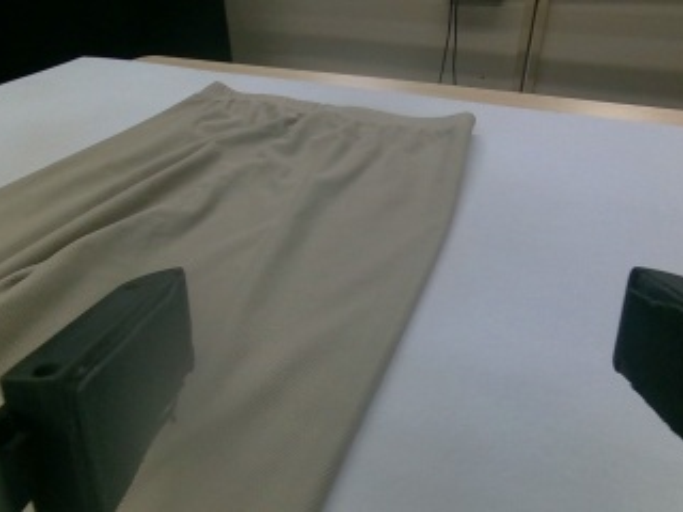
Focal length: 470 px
How far back is the surface at (442, 39) relative to the trousers @ (261, 214), as seen by the camera in inches? Leave out the unit.

45.4

Determine the distance from the trousers @ (261, 214) to the surface at (404, 432). Measure in inches. Leave out the unit.

6.5

Depth of the surface at (400, 33) from the viewer in inches? Leave out the unit.

58.0

I'd like to know which is nearer the camera: the surface at (673, 139) or the surface at (404, 432).

surface at (404, 432)

Depth-wise, which is further back, the surface at (594, 370) or the surface at (579, 73)?

surface at (579, 73)

